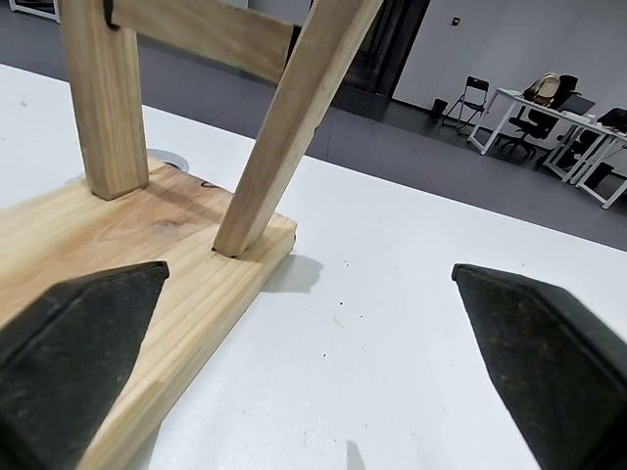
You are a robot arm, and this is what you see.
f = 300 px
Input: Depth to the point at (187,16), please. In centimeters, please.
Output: 13.6cm
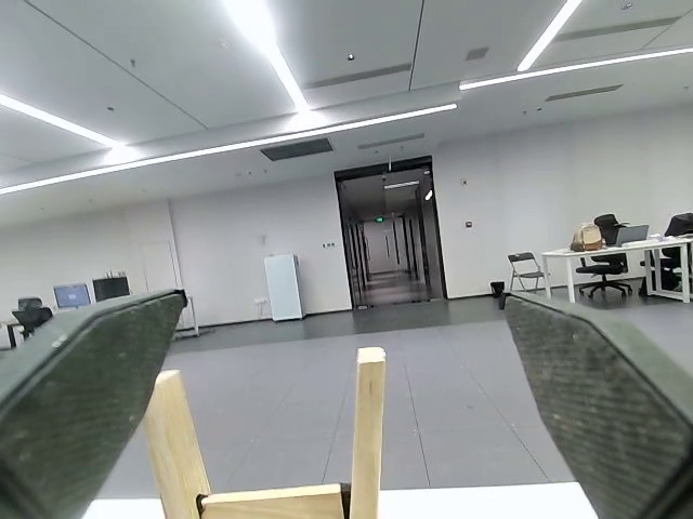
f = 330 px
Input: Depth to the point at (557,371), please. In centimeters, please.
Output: 7.6cm
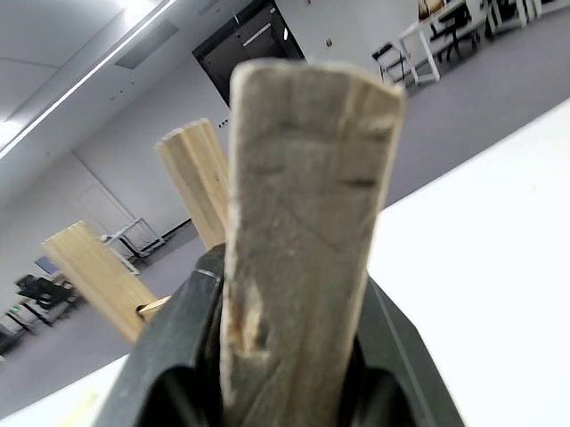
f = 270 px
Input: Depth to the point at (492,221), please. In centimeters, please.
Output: 29.5cm
